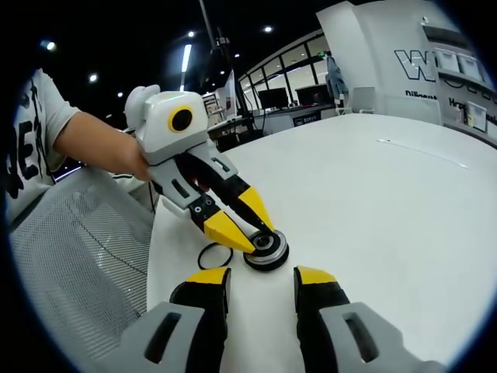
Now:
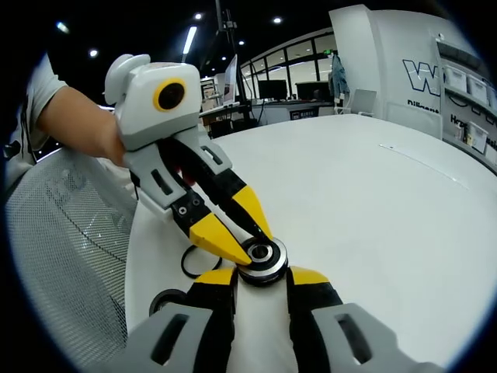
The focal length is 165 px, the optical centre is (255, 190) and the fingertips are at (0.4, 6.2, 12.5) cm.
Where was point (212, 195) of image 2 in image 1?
[222, 197]
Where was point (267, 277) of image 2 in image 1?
[270, 264]
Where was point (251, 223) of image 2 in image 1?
[254, 217]
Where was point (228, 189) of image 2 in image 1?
[235, 190]
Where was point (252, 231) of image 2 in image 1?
[256, 224]
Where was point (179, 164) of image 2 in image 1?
[194, 173]
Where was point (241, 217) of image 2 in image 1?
[246, 213]
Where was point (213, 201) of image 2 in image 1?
[224, 202]
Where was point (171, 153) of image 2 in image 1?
[186, 165]
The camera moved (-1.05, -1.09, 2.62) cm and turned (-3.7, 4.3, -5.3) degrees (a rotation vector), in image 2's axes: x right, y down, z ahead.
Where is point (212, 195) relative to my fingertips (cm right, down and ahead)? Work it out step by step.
Same point in image 1: (222, 197)
Lens distortion: small
With the camera's turn undone = (222, 197) rotated by (3.7, -4.3, 5.3) degrees = (209, 183)
Shift in y = 183 - 195 = -12 px
Pixels from centre = 183 - 190 = -7 px
Depth = (focal length · move down - pixels from centre · move ahead) / shift = (165 · (-1.09) - (-7) · 2.62) / (-12) = (-179.85 - (-18.34)) / (-12) = -161.51 / (-12) = 13.5 cm
Right of the camera = (x - centre x) · depth / focal length = (212 - 255) · 13.5 / 165 = -3.5 cm
Down from the camera = (y - centre y) · depth / focal length = (195 - 190) · 13.5 / 165 = 0.4 cm
From the fingertips = (right, down, depth) - fingertips = (-3.5, 0.4, 13.5) - (0.4, 6.2, 12.5) = (-3.9, -5.8, 1.0) cm
If I closed now, would that point be between the fingertips? no
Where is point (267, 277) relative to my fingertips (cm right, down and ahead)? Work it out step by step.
Same point in image 1: (270, 264)
Lens distortion: too large to triangulate
Estimated depth ≈ 10.9 cm
Right of the camera ≈ 0.9 cm
Down from the camera ≈ 6.4 cm
From the fingertips = (right, down, depth) - fingertips = (0.9, 6.4, 10.9) - (0.4, 6.2, 12.5) = (0.5, 0.2, -1.6) cm
If I closed now, would that point be between the fingertips? yes
